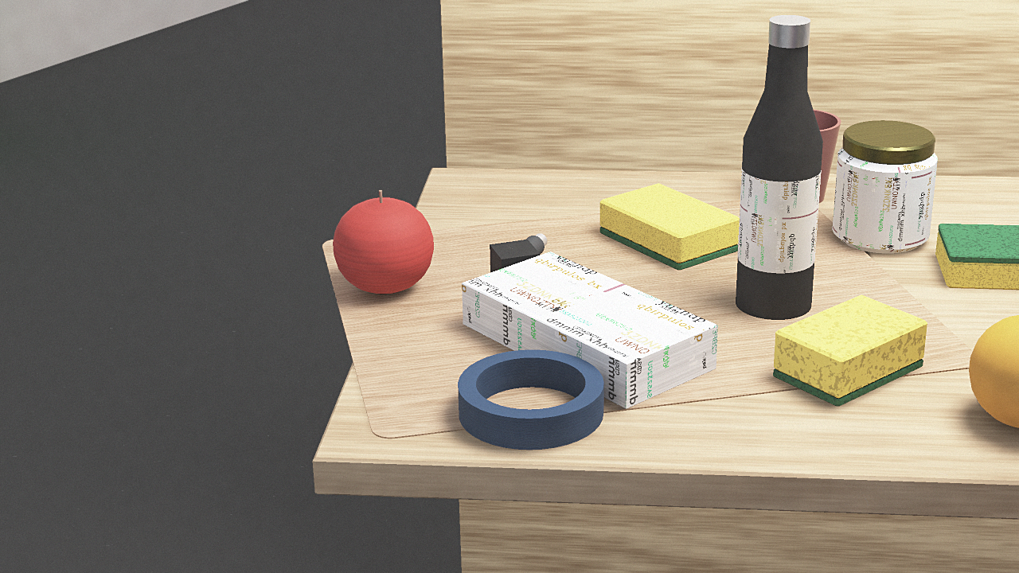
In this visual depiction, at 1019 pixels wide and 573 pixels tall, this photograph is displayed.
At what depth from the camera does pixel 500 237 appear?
1.369 metres

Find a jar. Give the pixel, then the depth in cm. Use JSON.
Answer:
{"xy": [884, 186], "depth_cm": 129.0}

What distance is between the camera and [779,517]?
1878mm

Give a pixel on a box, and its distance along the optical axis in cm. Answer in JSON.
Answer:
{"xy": [592, 325], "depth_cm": 112.0}

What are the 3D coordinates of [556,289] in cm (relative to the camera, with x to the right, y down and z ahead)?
(3.6, 0.2, 117.8)

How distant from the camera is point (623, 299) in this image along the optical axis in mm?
1159

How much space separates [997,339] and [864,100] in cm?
67.2

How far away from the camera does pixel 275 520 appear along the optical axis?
2.398 m

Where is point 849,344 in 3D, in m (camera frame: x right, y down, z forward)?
(0.238, 0.041, 1.081)

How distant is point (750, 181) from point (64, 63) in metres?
3.956

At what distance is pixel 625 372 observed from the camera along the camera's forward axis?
3.504 ft

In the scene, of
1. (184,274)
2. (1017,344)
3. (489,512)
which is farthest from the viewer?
(184,274)

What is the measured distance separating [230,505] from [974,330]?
1.518 metres

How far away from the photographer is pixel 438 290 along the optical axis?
126.9 centimetres

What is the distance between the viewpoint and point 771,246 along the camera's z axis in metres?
1.182

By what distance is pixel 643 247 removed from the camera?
1328 millimetres

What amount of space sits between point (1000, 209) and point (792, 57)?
1.245ft

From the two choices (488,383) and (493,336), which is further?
(493,336)

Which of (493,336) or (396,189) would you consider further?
(396,189)
